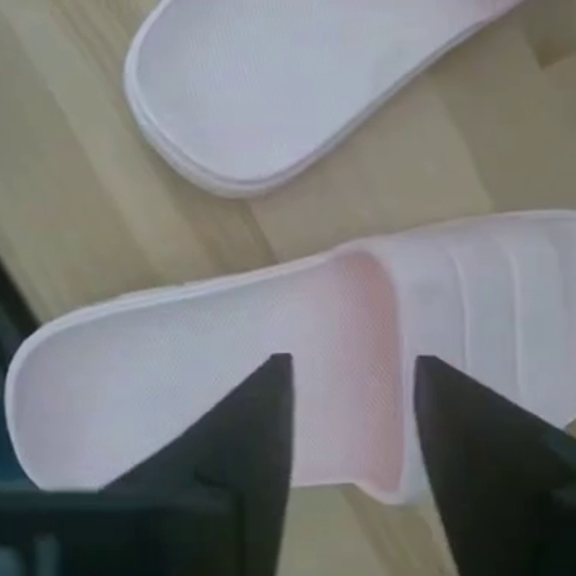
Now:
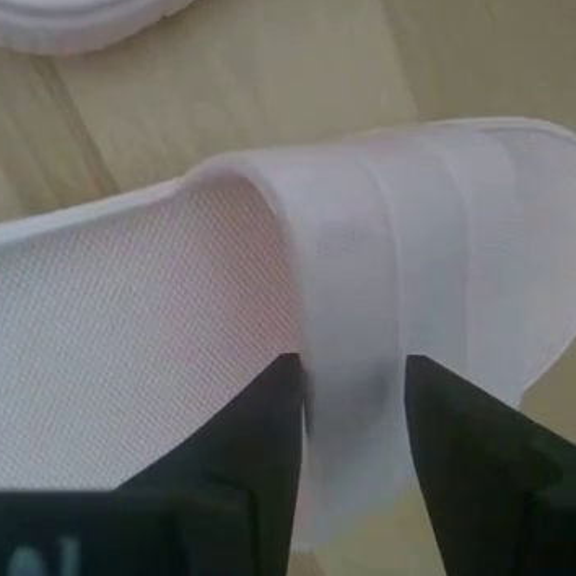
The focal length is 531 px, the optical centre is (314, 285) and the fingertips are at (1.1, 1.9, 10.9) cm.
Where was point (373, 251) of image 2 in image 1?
[450, 303]
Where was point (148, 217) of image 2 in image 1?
[306, 276]
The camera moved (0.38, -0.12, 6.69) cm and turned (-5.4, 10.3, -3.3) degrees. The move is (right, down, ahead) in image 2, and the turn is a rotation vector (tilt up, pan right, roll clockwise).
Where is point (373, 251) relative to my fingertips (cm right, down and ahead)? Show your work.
Match in image 1: (450, 303)
Lens distortion: small, but the shift is too small to rely on once the turn is undone
Depth ≈ 10.9 cm
Right of the camera = (x - centre x) · depth / focal length = (373 - 314) · 10.9 / 531 = 1.2 cm
Down from the camera = (y - centre y) · depth / focal length = (251 - 285) · 10.9 / 531 = -0.7 cm
Offset = (right, down, depth) - fingertips = (1.2, -0.7, 10.9) - (1.1, 1.9, 10.9) = (0.1, -2.6, 0.0) cm
Between the fingers? no
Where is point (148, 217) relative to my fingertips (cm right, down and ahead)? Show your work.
Match in image 1: (306, 276)
Lens distortion: small
With the camera's turn undone = (306, 276) rotated by (5.4, -10.3, 3.3) degrees = (211, 222)
Shift in x = 211 - 148 = 63 px
Pixels from centre = 211 - 314 = -103 px
Depth = (focal length · move right - pixels from centre · move ahead) / shift = (531 · 0.38 - (-103) · 6.69) / 63 = (201.78 - (-689.07)) / 63 = 890.85 / 63 = 14.1 cm
Right of the camera = (x - centre x) · depth / focal length = (148 - 314) · 14.1 / 531 = -4.4 cm
Down from the camera = (y - centre y) · depth / focal length = (217 - 285) · 14.1 / 531 = -1.8 cm
Offset = (right, down, depth) - fingertips = (-4.4, -1.8, 14.1) - (1.1, 1.9, 10.9) = (-5.5, -3.7, 3.2) cm
Between the fingers? no
